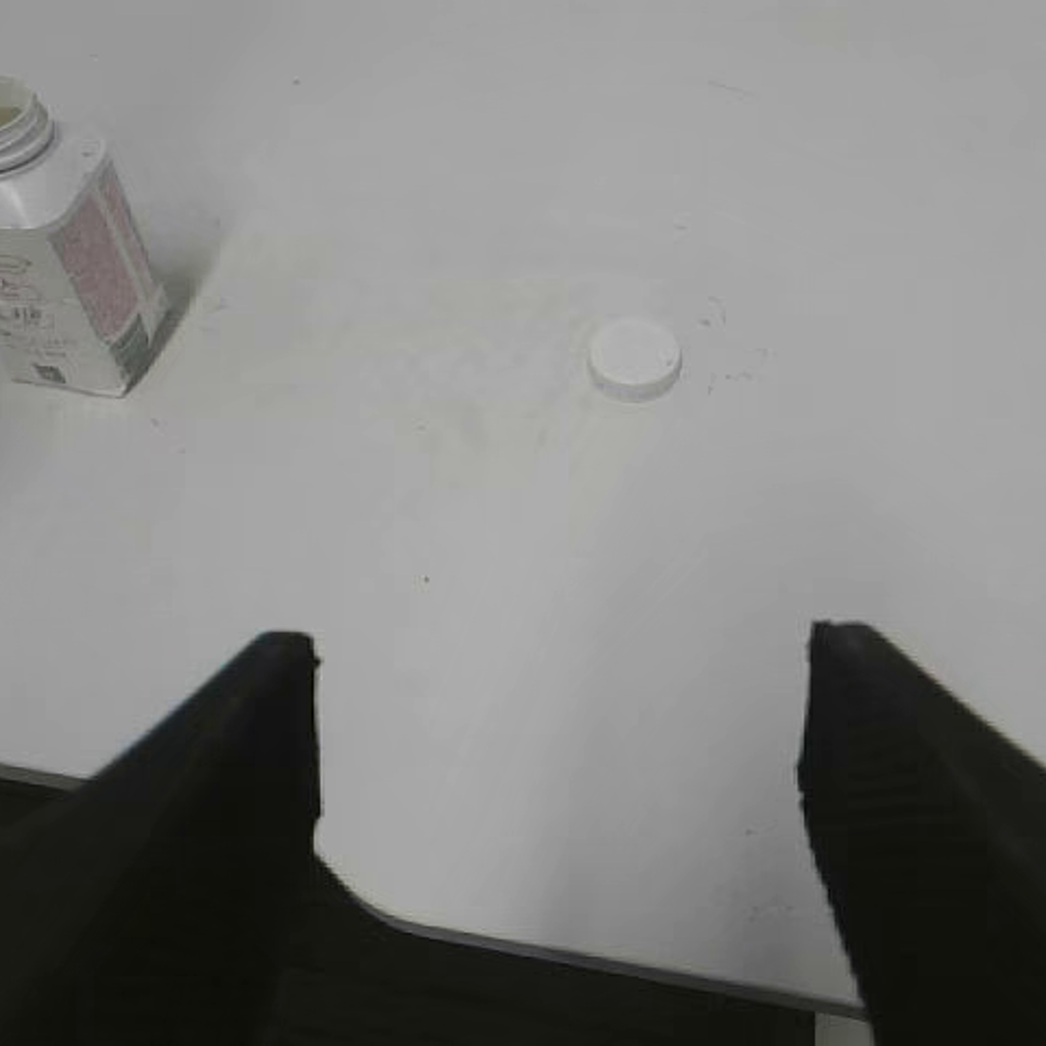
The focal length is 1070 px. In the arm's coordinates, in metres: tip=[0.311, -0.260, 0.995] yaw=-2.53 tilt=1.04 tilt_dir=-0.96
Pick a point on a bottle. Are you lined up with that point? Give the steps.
Bottle: pixel (29, 219)
Where the gripper would land, going straight down: (550, 1032)
Offset right in the image ≈ -0.179 m
Offset up in the image ≈ 0.245 m
Image right, in the arm's axes = (cos(yaw), sin(yaw)) = (cos(-2.53), sin(-2.53)) = (-0.819, -0.574)
Image up, in the arm's axes = (-sin(yaw), cos(yaw)) = (0.574, -0.819)
Move = offset right × image right + offset up × image up = -0.179 × (-0.819, -0.574) + 0.245 × (0.574, -0.819) = (0.287, -0.098) m
Goal = tip + move = (0.311, -0.260) + (0.287, -0.098) = (0.598, -0.358) m
Length of the move = √(0.287² + (-0.098)²) = 0.303 m
Lined up (within 0.02 m)? 0.303 ≥ 0.02, so no
